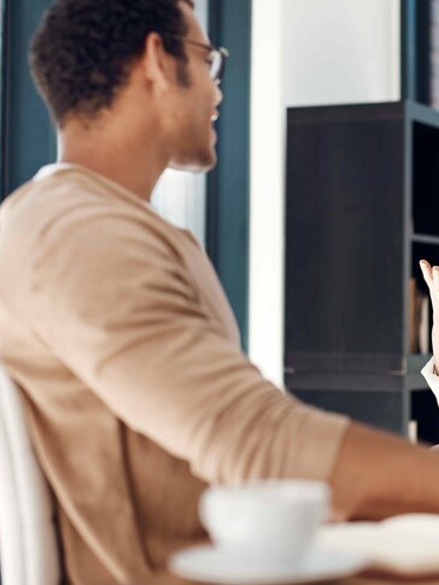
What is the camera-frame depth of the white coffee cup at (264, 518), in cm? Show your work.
Edge pixels: (199, 514), (328, 514)
Physical size across the view ~ 9.2 cm
Apparent size = 328 - 199 = 129 px
Focal length ~ 1200 px
Depth = focal length * physical size / apparent size = 1200 * 9.2 / 129 = 85.6 cm
